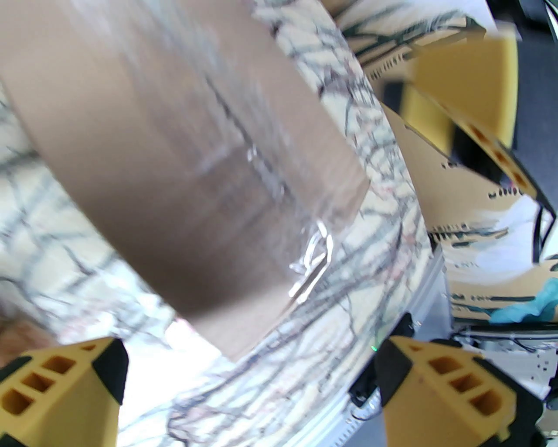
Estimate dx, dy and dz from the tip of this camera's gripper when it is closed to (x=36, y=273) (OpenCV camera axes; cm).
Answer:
(-18.9, 0.7, 10.8)

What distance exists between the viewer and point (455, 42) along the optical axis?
0.341 m

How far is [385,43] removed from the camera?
1.487 ft

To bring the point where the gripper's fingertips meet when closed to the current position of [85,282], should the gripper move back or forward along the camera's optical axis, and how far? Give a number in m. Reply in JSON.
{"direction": "forward", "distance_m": 0.133}

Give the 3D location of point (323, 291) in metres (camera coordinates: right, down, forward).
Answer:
(0.092, 0.101, 0.367)

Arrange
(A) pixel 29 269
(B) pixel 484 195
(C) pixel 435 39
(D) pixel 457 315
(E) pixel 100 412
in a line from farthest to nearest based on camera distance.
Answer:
1. (D) pixel 457 315
2. (B) pixel 484 195
3. (C) pixel 435 39
4. (A) pixel 29 269
5. (E) pixel 100 412

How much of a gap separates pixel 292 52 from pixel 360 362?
0.494 m

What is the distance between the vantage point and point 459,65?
0.062 meters

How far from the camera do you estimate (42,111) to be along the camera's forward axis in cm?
7.6

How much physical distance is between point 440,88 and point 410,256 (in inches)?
19.65

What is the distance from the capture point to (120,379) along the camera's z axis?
8.3cm

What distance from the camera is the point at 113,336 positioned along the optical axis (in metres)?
0.231

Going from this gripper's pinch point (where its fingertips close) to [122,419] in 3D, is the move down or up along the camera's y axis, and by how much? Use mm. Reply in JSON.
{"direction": "down", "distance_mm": 167}

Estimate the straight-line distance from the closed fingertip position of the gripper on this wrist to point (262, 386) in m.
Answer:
0.269

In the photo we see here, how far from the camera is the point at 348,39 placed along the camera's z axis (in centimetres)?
50.7

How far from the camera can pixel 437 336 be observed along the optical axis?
565 millimetres

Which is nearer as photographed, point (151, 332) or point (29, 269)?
point (29, 269)

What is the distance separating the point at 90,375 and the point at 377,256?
17.46 inches

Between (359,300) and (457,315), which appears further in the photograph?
(457,315)

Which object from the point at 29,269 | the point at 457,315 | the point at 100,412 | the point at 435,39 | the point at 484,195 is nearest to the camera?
the point at 100,412

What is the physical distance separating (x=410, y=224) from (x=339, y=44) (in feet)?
1.199

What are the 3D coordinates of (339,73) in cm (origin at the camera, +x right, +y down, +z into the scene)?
(14.5, -23.7, 43.3)

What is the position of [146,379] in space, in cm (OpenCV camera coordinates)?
(-10.6, 16.4, 24.0)

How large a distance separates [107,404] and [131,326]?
7.44 inches

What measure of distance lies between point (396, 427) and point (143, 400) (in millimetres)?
261

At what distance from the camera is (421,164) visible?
53.8cm

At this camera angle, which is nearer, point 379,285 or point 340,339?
point 340,339
